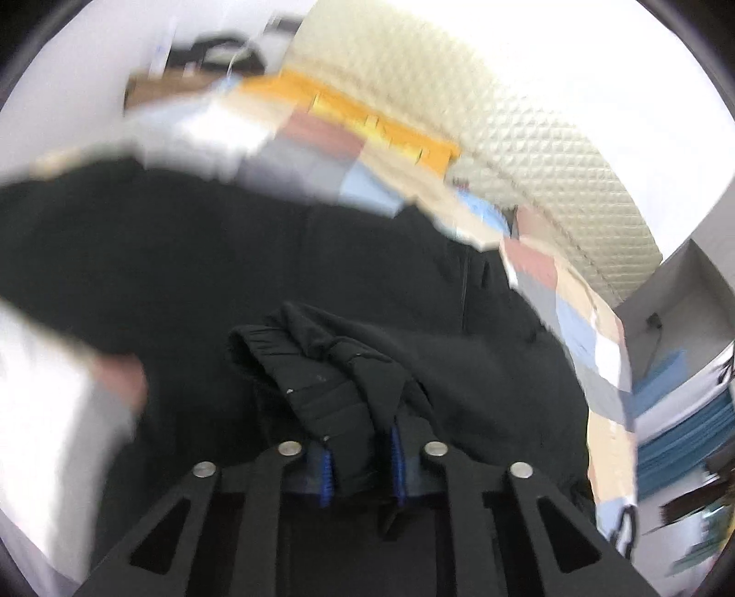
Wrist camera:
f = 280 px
1. how far away is the checked bed cover located at 593,331 from the camera in this shot
Roughly 0.681 m from the viewpoint.
2. Point 284,151 and the black jacket located at 193,257: which of them is farther from the lens?
I think point 284,151.
3. What distance is point 216,472 from the camera at?
The depth is 0.065 m.
